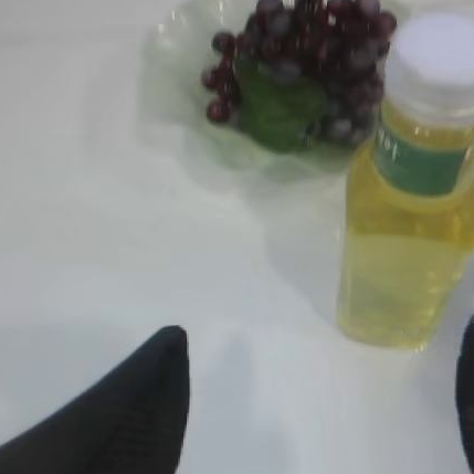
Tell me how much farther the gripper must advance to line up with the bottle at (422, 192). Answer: 9.8 cm or so.
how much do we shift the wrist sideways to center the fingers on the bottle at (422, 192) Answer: Roughly 3.9 cm right for the bottle at (422, 192).
